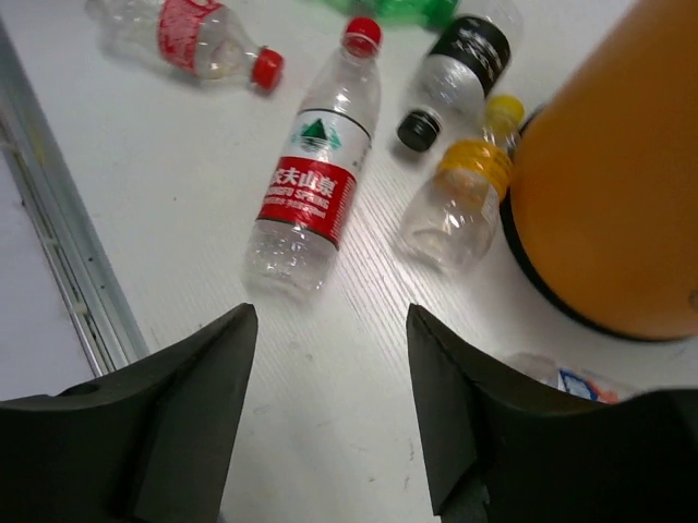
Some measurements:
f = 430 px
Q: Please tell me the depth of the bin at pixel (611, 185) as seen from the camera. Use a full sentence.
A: The estimated depth of the bin from the camera is 23 centimetres.
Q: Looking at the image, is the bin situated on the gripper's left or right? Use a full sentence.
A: Relative to the gripper, the bin is on the right.
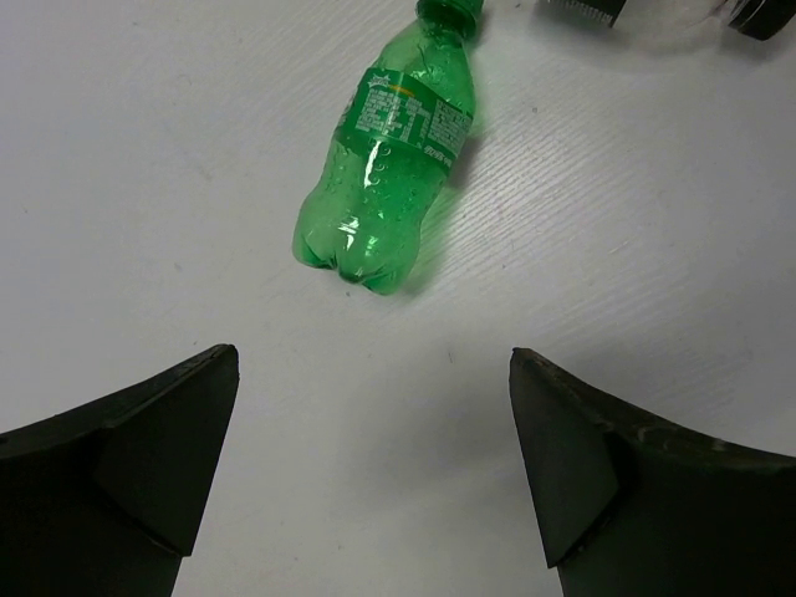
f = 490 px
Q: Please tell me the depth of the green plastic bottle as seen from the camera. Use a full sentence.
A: The estimated depth of the green plastic bottle from the camera is 22 centimetres.
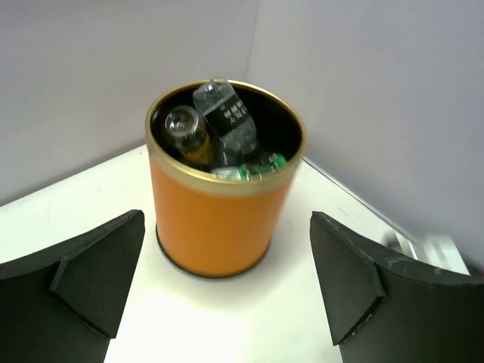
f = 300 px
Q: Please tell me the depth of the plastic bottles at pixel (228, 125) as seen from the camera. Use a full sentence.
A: The estimated depth of the plastic bottles at pixel (228, 125) from the camera is 42 centimetres.
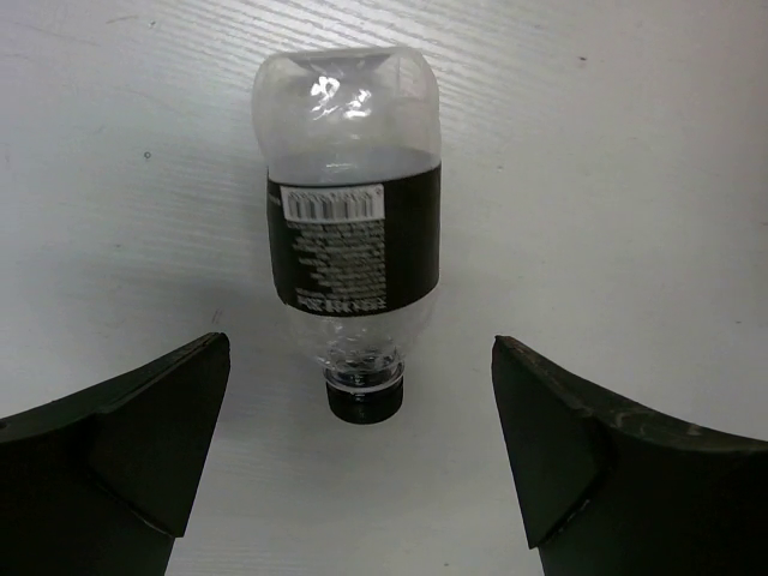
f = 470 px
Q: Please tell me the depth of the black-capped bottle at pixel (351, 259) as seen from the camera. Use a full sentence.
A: The estimated depth of the black-capped bottle at pixel (351, 259) from the camera is 15 centimetres.
